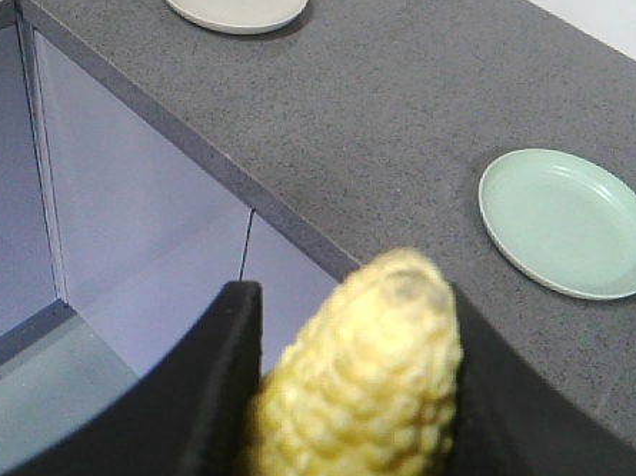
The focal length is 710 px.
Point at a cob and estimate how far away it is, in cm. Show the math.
Location: (349, 423)
Edge pixels: (263, 379), (453, 400)
Span in the image = √((453 − 263)² + (400 − 379)²) = 191 px
Real span ≈ 2.3 cm
Depth = focal length × real span / span in the image = 710 × 2.3 / 191 = 8.5 cm
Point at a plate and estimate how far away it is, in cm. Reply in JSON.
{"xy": [568, 223], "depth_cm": 75.9}
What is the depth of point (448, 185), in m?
0.770
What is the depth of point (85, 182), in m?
1.028
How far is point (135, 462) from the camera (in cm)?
6.9
